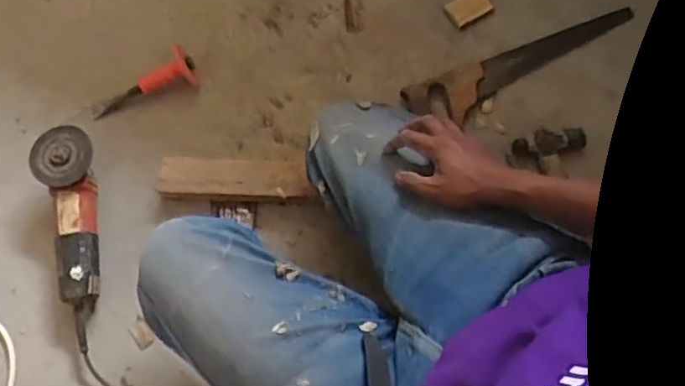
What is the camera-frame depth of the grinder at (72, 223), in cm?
96.3
